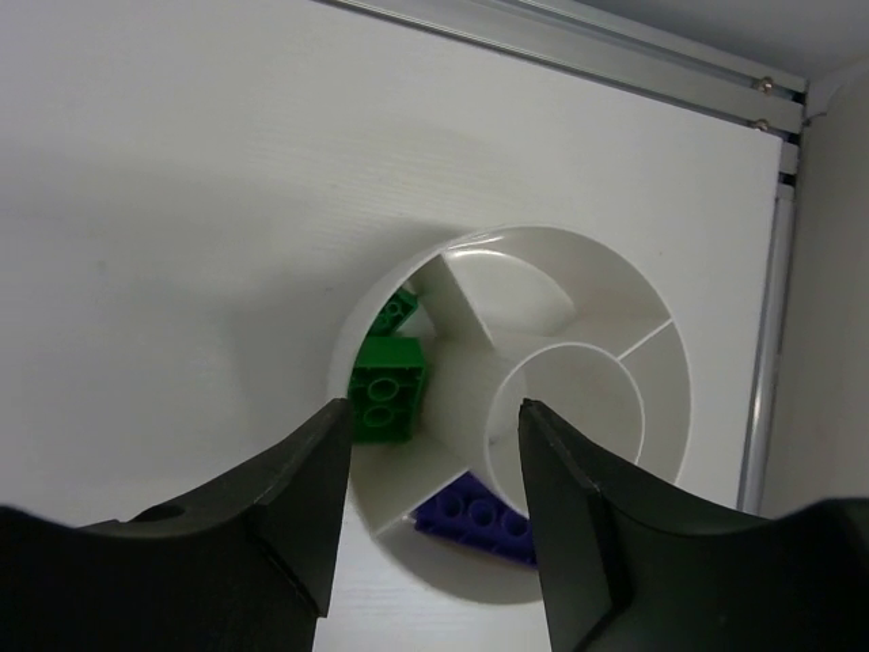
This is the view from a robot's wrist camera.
On which side of the metal table rail at (761,95), left or right as the camera sees it, should a brace go so it doesn't tip when the gripper pushes it sideways?

right

To remove the metal table rail at (761,95) from the shot by discarding one half, right or left, which half goes?

right

